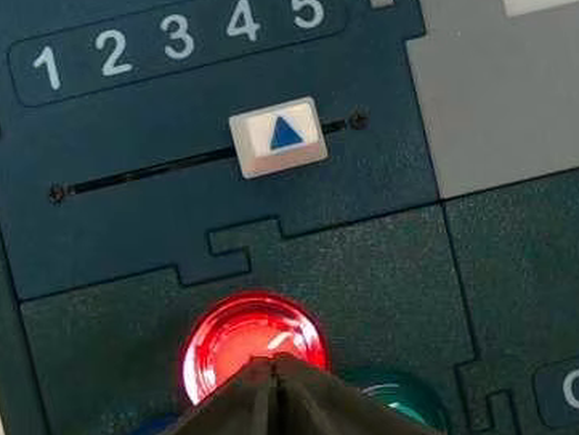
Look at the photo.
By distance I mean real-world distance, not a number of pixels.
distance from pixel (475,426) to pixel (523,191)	6 cm
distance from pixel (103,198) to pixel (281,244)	4 cm
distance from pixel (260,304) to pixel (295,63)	6 cm
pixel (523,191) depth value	17 cm
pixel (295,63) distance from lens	16 cm
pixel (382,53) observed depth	17 cm
